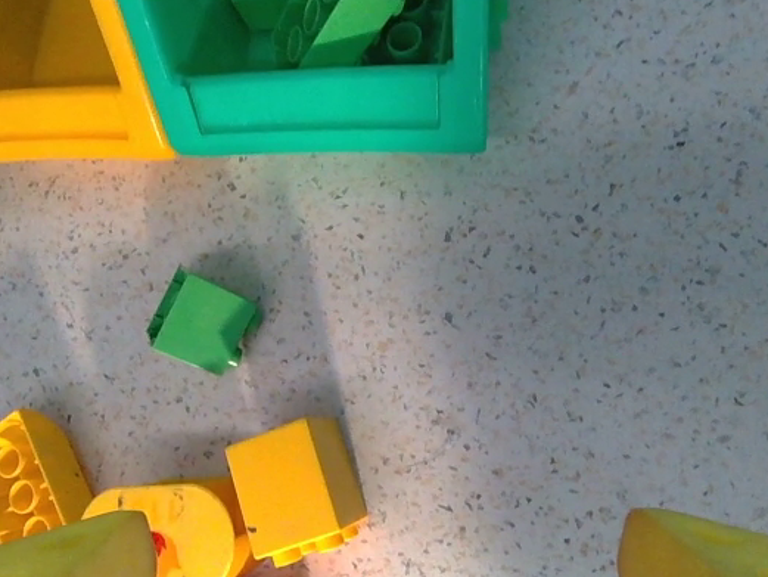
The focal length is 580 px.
Do you know how far the fingertips are from the green brick at (339, 6), in m?
0.166 m
find the forward offset of the green cube at (202, 320) from the fingertips along the approach axis
Report lengths in m.
0.126 m
how far is the hand from the yellow plastic bin at (22, 70) at the finger tips
Report lengths in m.
0.303 m
Determine the axial distance between the fingertips and the green rectangular plastic bin at (224, 98). Report lengths in m.
0.151 m
Alignment to the green rectangular plastic bin at (224, 98), two components please: lateral and vertical. Report lengths in m.
0.056 m to the left, 0.054 m up
sideways move needed to align with the green cube at (202, 320), in m?
0.067 m to the left
